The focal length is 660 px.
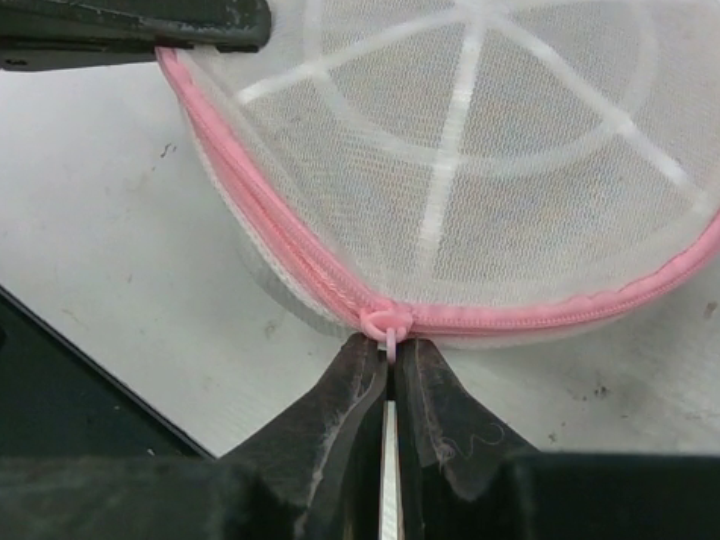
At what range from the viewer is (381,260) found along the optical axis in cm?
15.0

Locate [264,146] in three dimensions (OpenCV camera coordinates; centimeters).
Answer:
(-2.3, -3.0, 16.3)

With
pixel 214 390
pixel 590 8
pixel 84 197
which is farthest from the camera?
pixel 84 197

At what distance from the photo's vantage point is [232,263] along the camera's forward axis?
32.2cm

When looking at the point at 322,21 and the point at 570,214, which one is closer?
the point at 570,214

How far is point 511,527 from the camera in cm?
4.0

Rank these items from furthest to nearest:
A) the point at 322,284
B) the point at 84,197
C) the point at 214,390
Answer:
the point at 84,197
the point at 214,390
the point at 322,284

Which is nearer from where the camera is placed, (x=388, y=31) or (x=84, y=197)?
(x=388, y=31)

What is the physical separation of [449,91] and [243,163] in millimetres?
54

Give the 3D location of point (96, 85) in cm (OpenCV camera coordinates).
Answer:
(-15.5, -10.9, 39.7)

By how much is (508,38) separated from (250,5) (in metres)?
0.070

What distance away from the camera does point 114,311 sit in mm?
338

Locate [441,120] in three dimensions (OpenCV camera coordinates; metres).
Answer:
(0.021, -0.037, 0.163)

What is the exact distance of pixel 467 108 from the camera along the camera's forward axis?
163 mm

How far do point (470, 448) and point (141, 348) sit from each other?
270 millimetres

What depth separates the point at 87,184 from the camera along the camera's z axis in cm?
37.3

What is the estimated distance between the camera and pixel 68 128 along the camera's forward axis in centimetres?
39.3

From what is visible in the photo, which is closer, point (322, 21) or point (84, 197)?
point (322, 21)

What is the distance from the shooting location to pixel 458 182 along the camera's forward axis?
0.157 m

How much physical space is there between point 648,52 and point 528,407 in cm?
14.0

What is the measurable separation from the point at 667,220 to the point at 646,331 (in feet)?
0.348

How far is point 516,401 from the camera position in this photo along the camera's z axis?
255 millimetres

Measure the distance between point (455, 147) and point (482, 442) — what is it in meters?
0.092
